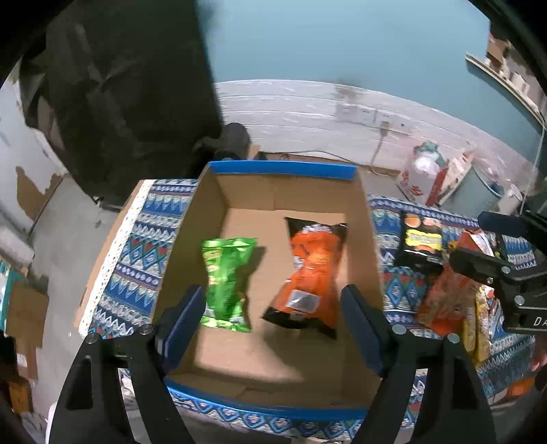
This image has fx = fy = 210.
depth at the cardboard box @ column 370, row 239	21.6 cm
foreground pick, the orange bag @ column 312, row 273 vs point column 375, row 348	point column 375, row 348
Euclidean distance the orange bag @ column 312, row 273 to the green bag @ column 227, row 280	10.5 cm
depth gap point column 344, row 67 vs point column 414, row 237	28.6 cm
